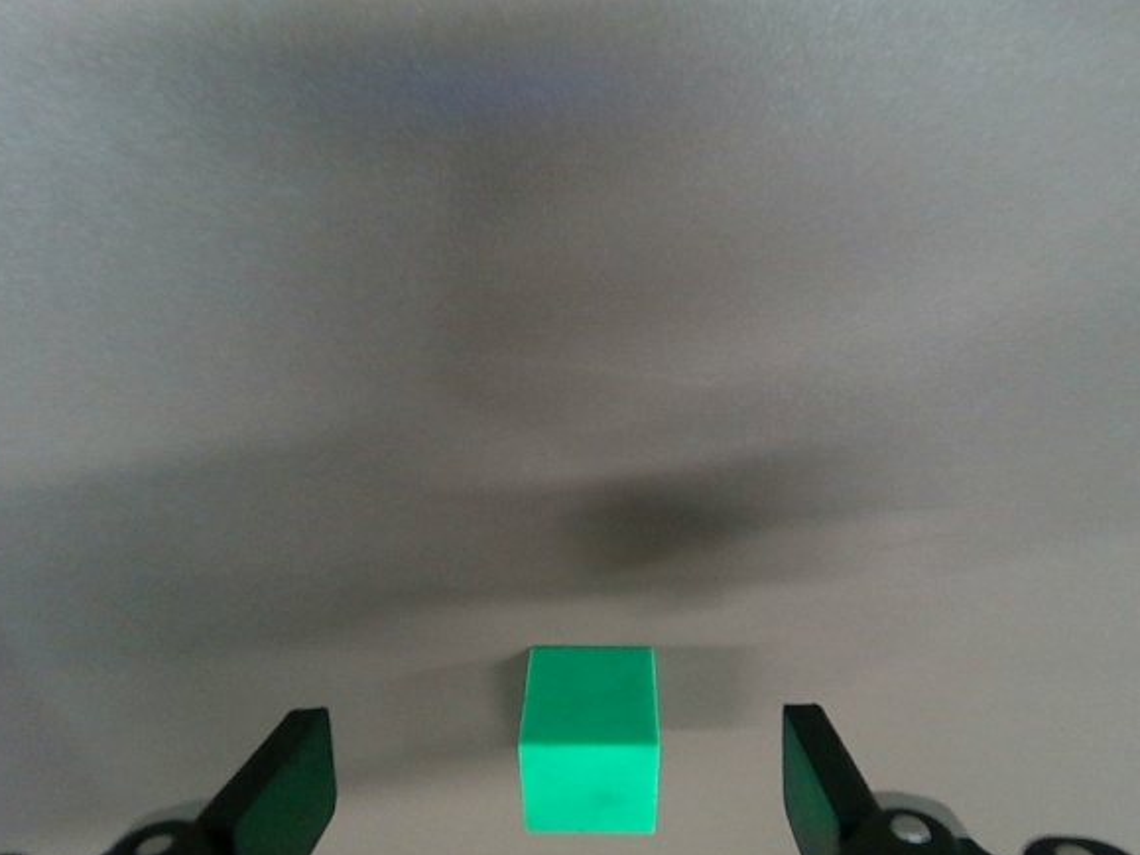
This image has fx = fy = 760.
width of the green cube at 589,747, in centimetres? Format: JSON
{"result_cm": 3.6}

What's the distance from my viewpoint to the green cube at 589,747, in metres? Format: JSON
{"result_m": 0.195}

